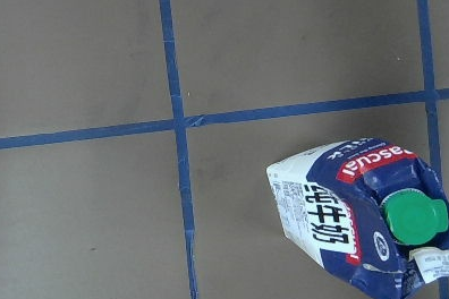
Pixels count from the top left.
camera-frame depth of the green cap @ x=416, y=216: 303 millimeters
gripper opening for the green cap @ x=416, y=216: 35 millimeters
